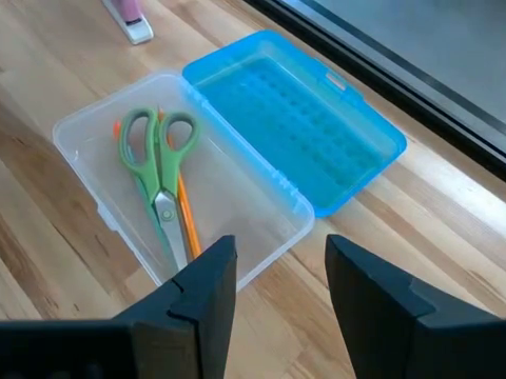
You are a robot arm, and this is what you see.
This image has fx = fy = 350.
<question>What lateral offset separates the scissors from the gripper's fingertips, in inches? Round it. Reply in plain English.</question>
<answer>It comes to 4 inches left.</answer>
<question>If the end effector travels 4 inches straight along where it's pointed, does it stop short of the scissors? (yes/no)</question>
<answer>yes</answer>
